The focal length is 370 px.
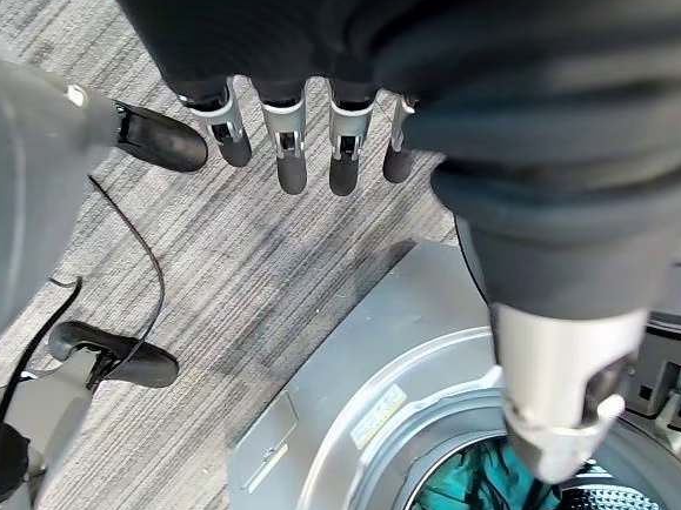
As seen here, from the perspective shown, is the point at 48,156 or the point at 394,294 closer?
the point at 48,156

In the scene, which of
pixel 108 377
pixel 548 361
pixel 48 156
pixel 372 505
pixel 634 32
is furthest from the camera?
pixel 108 377

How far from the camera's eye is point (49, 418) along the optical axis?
0.374 meters

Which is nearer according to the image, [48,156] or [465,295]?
[48,156]

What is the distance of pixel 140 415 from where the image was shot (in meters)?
0.595

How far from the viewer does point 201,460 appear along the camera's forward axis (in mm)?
643

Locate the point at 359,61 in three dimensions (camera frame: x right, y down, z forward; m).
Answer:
(0.003, -0.036, 0.070)

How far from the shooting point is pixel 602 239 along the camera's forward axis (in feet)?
0.169

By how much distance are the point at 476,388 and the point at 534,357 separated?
379 millimetres

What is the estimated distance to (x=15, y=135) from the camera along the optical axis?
0.581 ft

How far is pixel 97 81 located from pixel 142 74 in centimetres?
6.0

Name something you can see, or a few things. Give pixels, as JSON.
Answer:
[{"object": "teal garment", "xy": [480, 498]}]

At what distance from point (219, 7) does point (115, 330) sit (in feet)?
2.018

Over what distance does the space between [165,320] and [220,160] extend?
267 millimetres

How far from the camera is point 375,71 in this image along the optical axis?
66mm

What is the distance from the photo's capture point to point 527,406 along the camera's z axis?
0.073 meters

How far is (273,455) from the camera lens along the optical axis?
0.530 meters

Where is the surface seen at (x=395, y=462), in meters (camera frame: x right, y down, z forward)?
(0.064, 0.243, 0.419)
